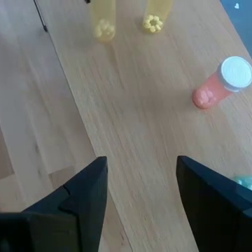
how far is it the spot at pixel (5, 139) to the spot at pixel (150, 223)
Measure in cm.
25.8cm

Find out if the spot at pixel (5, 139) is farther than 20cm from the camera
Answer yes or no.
yes

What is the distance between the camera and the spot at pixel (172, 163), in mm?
215mm

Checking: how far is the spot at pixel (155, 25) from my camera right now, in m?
0.237m

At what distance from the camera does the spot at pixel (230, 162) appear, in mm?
222mm

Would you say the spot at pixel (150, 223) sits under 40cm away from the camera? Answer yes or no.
yes

